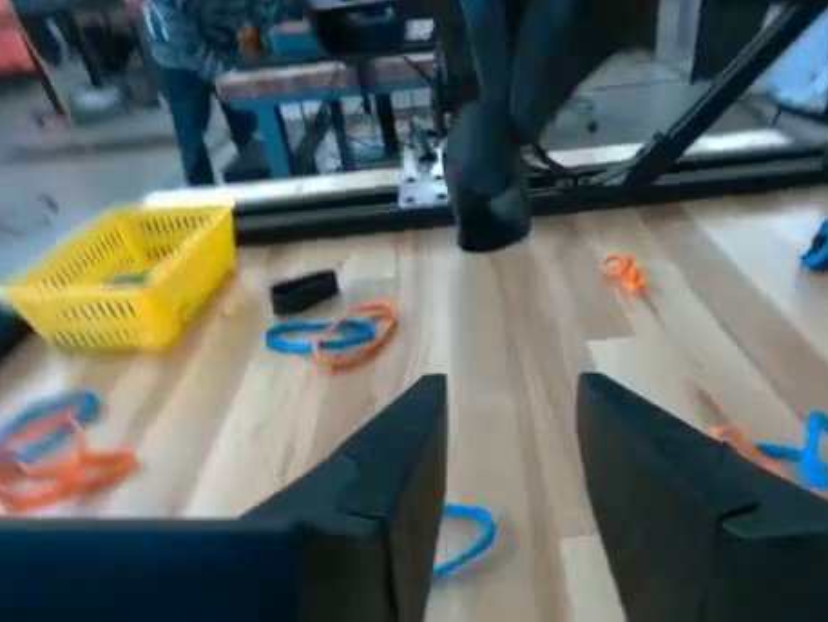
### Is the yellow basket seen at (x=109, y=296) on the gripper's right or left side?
left

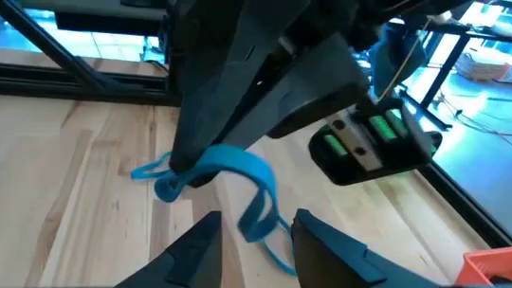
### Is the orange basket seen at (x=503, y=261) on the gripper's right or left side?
right

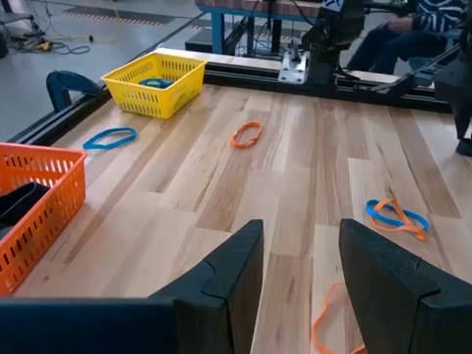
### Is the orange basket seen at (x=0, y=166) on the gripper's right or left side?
left

